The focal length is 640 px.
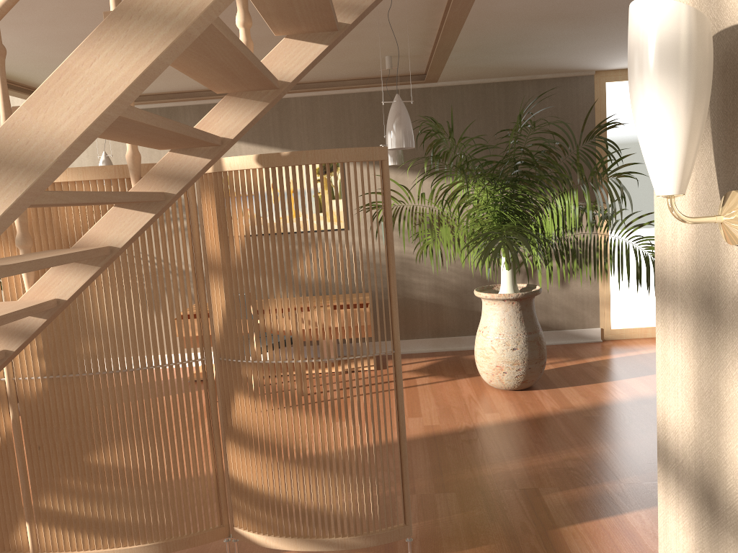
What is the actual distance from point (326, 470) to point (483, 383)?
2569 millimetres

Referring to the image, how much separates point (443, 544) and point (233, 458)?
3.10 ft

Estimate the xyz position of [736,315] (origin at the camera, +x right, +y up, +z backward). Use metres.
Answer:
(0.55, -0.06, -0.96)

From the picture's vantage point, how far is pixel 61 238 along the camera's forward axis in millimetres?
2385

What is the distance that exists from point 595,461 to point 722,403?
254 centimetres

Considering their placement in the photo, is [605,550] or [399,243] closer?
[605,550]

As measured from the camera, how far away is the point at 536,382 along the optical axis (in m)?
4.75

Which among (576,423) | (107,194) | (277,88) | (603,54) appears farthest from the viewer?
(603,54)

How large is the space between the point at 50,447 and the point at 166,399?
47 cm

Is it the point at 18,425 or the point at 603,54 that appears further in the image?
the point at 603,54

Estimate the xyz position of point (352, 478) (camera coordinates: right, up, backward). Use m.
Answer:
(-0.07, -0.78, -2.47)

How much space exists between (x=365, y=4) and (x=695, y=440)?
162 cm

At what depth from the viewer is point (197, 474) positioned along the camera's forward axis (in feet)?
8.50

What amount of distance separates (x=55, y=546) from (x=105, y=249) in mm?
1271

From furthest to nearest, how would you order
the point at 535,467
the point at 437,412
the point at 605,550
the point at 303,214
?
the point at 437,412
the point at 535,467
the point at 605,550
the point at 303,214

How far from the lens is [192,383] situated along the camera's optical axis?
254 centimetres

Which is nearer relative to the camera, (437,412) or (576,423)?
(576,423)

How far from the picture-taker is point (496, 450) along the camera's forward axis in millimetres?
3584

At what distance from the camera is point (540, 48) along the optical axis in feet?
14.7

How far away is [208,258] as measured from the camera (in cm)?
250

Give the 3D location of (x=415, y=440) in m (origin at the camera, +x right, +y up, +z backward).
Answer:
(0.28, -0.98, -3.81)

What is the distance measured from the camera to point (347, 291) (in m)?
5.86

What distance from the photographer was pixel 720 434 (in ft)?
3.37
